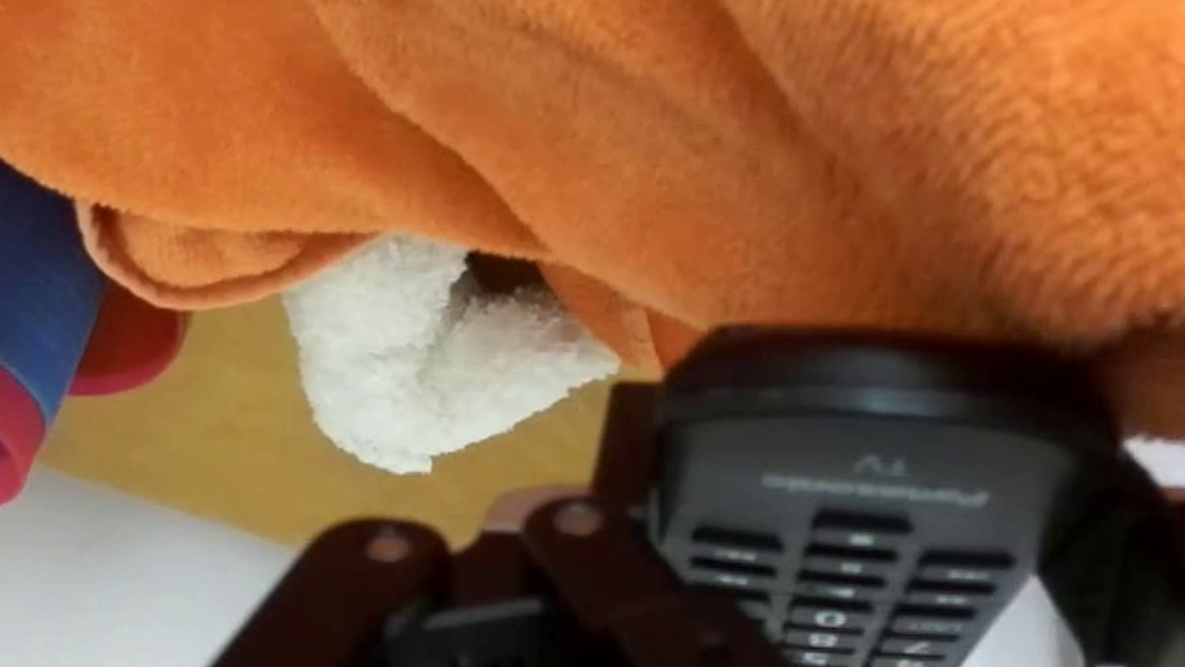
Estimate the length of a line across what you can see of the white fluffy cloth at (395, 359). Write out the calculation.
Real size ≈ 8.4 cm
Endpoints: (307, 401), (545, 288)
Size in pixels = √((545 − 307)² + (401 − 288)²) = 263 px
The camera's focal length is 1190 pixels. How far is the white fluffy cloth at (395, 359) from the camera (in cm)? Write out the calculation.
Depth = focal length × real size ÷ size in pixels = 1190 × 8.4 ÷ 263 = 38.0 cm
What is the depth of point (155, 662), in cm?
58.3
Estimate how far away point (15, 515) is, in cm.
58.3
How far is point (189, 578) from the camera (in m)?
0.60
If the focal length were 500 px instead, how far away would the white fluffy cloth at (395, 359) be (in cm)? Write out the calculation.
Depth = focal length × real size ÷ size in pixels = 500 × 8.4 ÷ 263 = 16.0 cm
